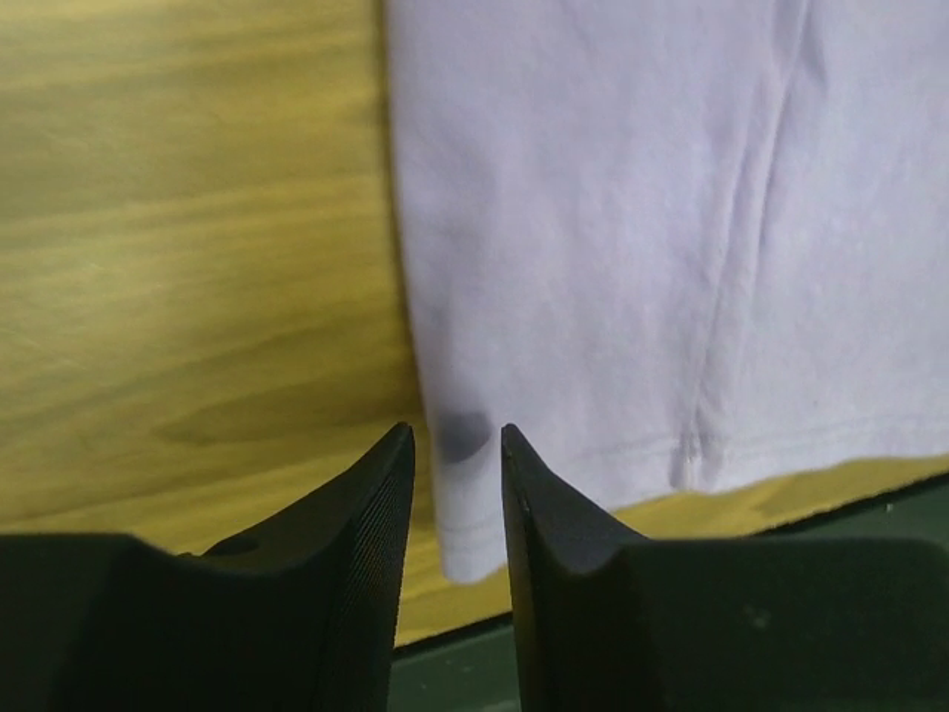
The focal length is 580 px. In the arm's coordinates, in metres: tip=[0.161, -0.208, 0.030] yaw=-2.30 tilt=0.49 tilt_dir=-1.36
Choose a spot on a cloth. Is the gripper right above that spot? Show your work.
Cloth: at (673, 206)
Where the gripper would land: (438, 405)
Offset right in the picture ≈ 0.067 m
Offset up in the picture ≈ 0.051 m
Picture right, in the arm's axes = (cos(yaw), sin(yaw)) = (cos(-2.30), sin(-2.30)) = (-0.666, -0.746)
Picture up, in the arm's axes = (-sin(yaw), cos(yaw)) = (0.746, -0.666)
Move = offset right * picture right + offset up * picture up = 0.067 * (-0.666, -0.746) + 0.051 * (0.746, -0.666) = (-0.007, -0.084) m
Goal = tip + move = (0.161, -0.208) + (-0.007, -0.084) = (0.154, -0.292) m
Distance to move = sqrt((-0.007)^2 + (-0.084)^2) = 0.084 m
Lined up (within 0.02 m)? 0.084 >= 0.02, so no
